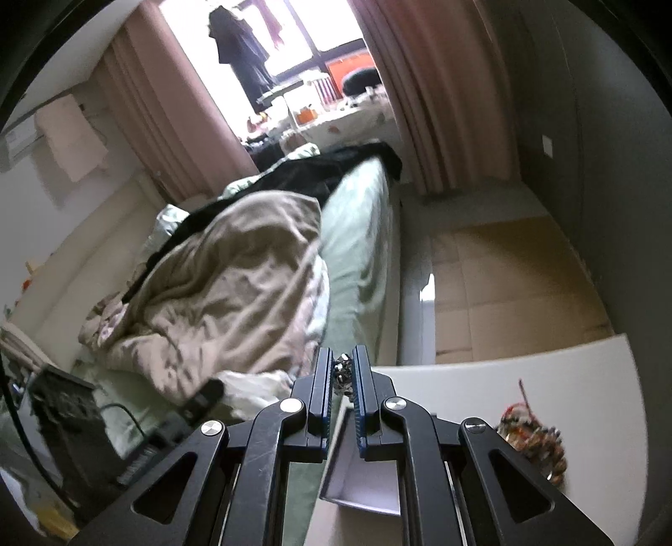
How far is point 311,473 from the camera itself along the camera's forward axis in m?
0.279

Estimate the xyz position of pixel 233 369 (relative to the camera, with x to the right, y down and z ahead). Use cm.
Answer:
(-16.9, 12.8, 37.5)

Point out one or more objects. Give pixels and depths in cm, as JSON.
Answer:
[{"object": "open white box", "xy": [362, 482], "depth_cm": 24.1}, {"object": "white table", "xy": [483, 378], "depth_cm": 27.6}, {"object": "bed", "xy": [356, 235], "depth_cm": 63.9}]

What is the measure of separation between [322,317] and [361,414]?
390 mm

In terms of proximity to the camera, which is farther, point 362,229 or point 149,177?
point 149,177

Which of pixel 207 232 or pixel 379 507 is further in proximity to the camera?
pixel 207 232

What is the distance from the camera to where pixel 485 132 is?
1039 mm

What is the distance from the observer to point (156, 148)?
1.396 metres

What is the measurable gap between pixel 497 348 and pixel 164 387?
0.913 m

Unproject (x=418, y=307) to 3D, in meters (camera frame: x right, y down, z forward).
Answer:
(0.298, 0.068, 0.945)

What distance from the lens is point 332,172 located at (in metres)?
0.952

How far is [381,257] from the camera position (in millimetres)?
731

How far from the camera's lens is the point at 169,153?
1.462 m

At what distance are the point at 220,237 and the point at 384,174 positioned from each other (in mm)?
742

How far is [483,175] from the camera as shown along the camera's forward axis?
124.4cm

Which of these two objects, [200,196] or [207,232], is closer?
[207,232]

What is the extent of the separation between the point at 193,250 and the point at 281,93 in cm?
132.3

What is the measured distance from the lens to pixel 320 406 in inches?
3.13
